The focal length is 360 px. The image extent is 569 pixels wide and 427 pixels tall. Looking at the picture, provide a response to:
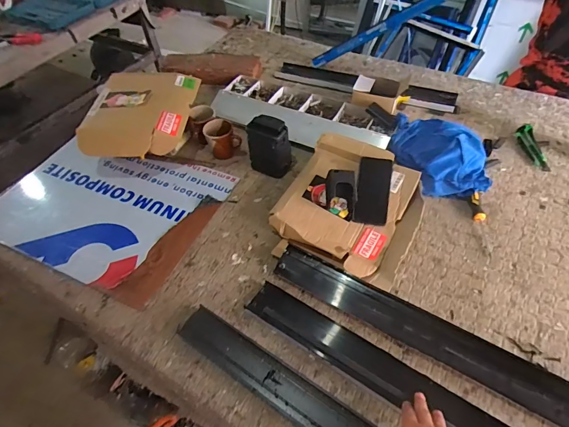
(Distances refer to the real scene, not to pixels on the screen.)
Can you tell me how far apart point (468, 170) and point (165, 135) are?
29.41 inches

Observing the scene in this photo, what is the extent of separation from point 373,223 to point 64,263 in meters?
0.697

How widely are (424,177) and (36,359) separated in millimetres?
1591

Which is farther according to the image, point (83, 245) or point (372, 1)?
point (372, 1)

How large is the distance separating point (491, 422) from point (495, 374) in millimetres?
74

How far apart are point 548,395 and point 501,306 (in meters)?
0.165

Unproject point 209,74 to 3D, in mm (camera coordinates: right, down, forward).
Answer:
(-256, -473, 1238)

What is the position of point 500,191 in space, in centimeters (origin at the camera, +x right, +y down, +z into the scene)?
(52.3, -5.3, 88.0)

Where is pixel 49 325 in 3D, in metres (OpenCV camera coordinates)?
(-0.953, 0.455, 1.473)

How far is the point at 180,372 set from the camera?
65.2 cm

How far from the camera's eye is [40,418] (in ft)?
4.309

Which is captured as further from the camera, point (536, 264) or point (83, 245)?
point (83, 245)

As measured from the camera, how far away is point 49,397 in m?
1.345

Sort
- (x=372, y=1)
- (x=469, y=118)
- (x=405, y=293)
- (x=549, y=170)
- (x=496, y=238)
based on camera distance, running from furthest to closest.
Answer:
(x=372, y=1)
(x=469, y=118)
(x=549, y=170)
(x=496, y=238)
(x=405, y=293)

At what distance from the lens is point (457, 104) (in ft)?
3.608

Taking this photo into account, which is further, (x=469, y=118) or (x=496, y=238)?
(x=469, y=118)

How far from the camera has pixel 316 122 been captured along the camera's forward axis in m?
1.051

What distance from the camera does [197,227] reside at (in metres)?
0.862

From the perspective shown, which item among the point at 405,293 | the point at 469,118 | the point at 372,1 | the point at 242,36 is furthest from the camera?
the point at 372,1

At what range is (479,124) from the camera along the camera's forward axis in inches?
41.29

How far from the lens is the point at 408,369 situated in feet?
2.041

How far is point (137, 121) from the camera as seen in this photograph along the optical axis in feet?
3.298

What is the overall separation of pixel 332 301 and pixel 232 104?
2.398 ft
